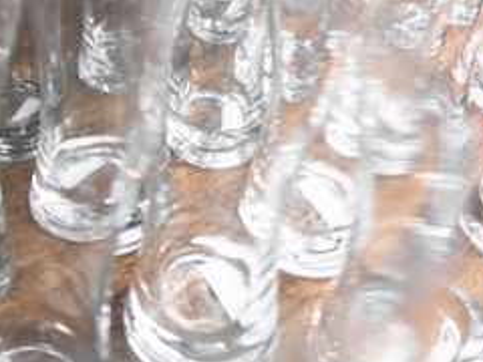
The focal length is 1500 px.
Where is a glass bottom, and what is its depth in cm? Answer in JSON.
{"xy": [318, 222], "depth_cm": 52.3}
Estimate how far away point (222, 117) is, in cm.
56.6
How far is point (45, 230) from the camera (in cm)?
50.1
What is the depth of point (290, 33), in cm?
51.6
